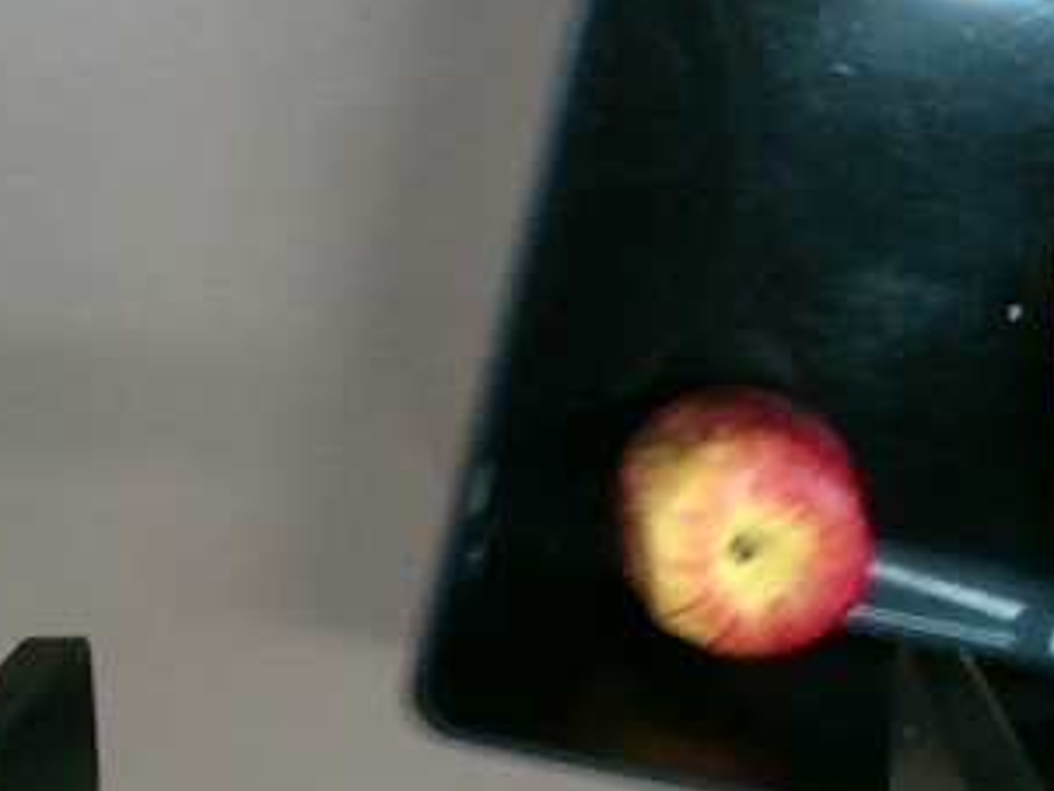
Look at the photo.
Question: I'm about to grab the apple. How wide is it? Report lengths in cm.
Answer: About 6.7 cm across.

Question: Checking: how far is the apple from my camera right now? Report lengths in cm.
Answer: I'd estimate 36.1 cm.

